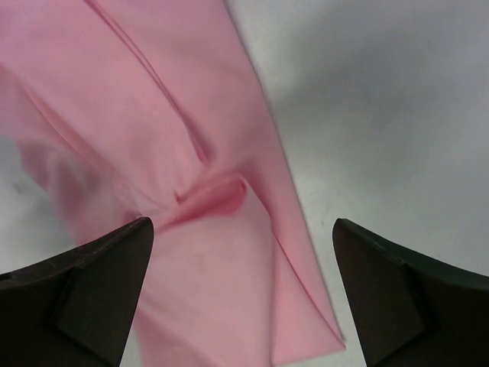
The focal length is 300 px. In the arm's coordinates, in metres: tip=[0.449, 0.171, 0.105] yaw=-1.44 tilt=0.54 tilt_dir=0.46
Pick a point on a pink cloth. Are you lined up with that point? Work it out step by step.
Pink cloth: pixel (134, 114)
Where the gripper would land: (261, 166)
Error right in the picture ≈ -0.101 m
Error up in the picture ≈ 0.036 m
Picture right, in the arm's axes = (cos(yaw), sin(yaw)) = (cos(-1.44), sin(-1.44)) = (0.130, -0.991)
Picture up, in the arm's axes = (-sin(yaw), cos(yaw)) = (0.991, 0.130)
Move = error right · picture right + error up · picture up = -0.101 · (0.130, -0.991) + 0.036 · (0.991, 0.130) = (0.023, 0.105) m
New position = tip + move = (0.449, 0.171) + (0.023, 0.105) = (0.472, 0.276) m
Length of the move = √(0.023² + 0.105²) = 0.107 m
Lined up (within 0.02 m)? 0.107 ≥ 0.02, so no
